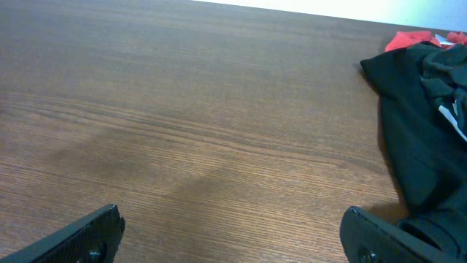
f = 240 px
How much lateral travel brings the tool tip in line with the dark cloth near x=425, y=145? Round it.

Should be 0.22 metres right.

Hand frame: the grey garment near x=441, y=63's up/down offset from the tool axis? Round it.

Just 0.02 metres up.

Left/right offset of the grey garment with respect to the end effector? Round it.

Estimate: 0.30 metres right.

How far away from the viewer does the dark cloth near x=425, y=145 sit? Round it.

Approximately 0.27 metres.

How far must you still advance to be level with the grey garment? Round it.

0.28 metres forward.

